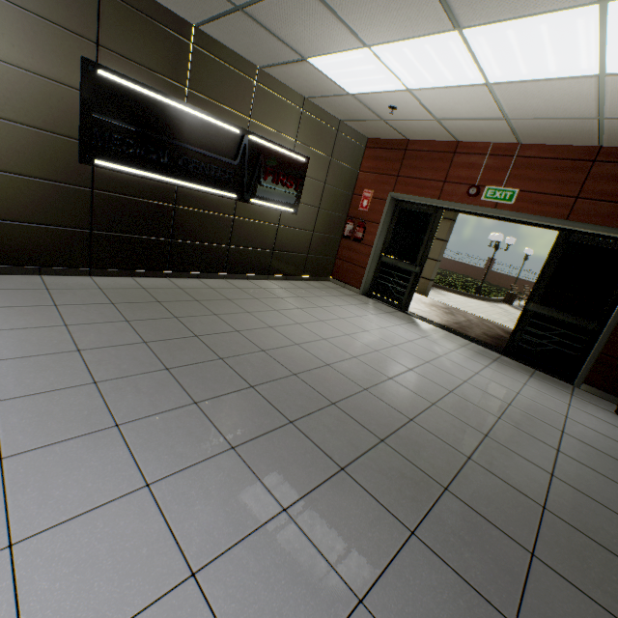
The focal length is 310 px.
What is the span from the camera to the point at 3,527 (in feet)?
4.09

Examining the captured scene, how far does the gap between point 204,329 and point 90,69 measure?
305 cm

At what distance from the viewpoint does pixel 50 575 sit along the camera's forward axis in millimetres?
1142

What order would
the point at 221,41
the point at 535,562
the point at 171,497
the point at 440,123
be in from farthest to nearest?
the point at 440,123, the point at 221,41, the point at 535,562, the point at 171,497

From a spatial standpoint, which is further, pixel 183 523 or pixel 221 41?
pixel 221 41

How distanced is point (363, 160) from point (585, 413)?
5960 mm

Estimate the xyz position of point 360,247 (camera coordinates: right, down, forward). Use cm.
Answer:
(118, -140, 707)

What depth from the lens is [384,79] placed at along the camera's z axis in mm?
3977

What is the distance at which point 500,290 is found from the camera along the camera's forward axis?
21.8 meters

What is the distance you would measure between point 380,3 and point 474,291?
17.2 metres

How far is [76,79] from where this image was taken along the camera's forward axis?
3326 mm

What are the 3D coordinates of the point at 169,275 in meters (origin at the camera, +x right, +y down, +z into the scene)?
(-2.18, -0.52, 4.82)

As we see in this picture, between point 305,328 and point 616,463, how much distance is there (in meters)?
3.39

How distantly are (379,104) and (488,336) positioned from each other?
4.71 m

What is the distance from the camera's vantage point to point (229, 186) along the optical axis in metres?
4.93

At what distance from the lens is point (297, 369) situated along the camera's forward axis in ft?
10.1

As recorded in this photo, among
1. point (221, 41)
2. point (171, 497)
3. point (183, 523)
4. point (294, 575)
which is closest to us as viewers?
point (294, 575)

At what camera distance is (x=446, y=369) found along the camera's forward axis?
13.3ft

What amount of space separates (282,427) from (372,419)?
804 mm

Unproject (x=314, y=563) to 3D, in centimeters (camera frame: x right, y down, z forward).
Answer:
(2, 116, 140)

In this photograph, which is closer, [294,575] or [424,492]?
[294,575]

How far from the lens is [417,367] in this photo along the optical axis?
12.7 feet

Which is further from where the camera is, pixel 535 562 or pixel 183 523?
pixel 535 562
